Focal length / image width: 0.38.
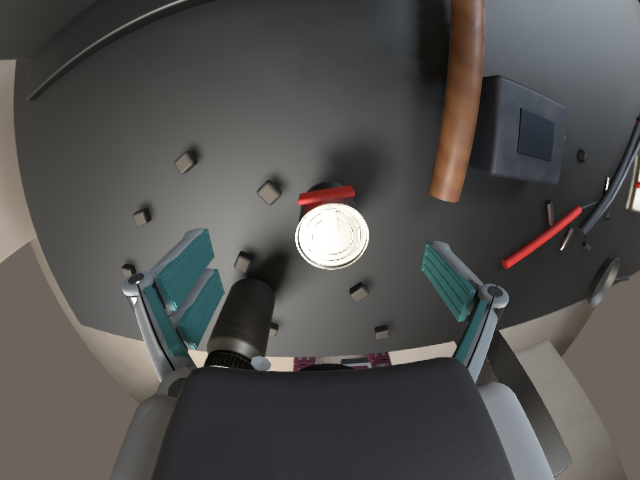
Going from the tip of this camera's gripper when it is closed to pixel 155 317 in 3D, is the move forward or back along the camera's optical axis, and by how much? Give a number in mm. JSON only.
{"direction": "back", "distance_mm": 73}

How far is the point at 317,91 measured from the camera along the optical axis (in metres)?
0.25

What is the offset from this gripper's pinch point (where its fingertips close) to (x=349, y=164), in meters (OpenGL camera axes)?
(0.036, 0.105, -0.156)

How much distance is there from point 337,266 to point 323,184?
0.341 feet

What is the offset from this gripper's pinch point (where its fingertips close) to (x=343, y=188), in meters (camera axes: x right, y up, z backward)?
(0.024, 0.064, -0.111)

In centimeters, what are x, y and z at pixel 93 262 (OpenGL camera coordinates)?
(-47.4, -4.7, -34.6)

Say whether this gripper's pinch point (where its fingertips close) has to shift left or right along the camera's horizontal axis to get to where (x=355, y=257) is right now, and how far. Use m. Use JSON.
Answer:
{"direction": "right", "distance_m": 0.036}

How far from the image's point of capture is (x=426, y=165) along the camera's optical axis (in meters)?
0.29

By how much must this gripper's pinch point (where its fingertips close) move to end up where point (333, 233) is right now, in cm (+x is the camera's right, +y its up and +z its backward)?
(1.3, 1.7, -10.2)

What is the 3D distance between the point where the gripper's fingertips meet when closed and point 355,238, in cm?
11.2

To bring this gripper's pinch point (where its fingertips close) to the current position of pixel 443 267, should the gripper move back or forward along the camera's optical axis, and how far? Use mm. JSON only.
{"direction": "back", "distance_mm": 25}

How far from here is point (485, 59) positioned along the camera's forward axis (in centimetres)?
21.3

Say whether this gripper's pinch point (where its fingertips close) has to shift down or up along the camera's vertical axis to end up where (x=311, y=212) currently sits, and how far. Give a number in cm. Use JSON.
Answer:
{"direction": "up", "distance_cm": 3.7}

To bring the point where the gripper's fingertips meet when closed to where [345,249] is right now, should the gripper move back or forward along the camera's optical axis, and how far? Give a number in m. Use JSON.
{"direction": "forward", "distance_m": 0.110}

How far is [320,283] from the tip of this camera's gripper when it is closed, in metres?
0.24

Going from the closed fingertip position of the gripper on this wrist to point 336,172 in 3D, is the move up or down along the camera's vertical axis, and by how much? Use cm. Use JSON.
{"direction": "up", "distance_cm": 9.5}

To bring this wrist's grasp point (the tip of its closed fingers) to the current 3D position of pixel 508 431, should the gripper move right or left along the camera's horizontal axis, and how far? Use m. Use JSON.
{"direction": "right", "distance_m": 0.033}

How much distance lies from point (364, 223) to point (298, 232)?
0.210ft

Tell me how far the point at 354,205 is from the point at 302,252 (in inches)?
2.78

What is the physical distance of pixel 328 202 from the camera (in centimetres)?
22.2
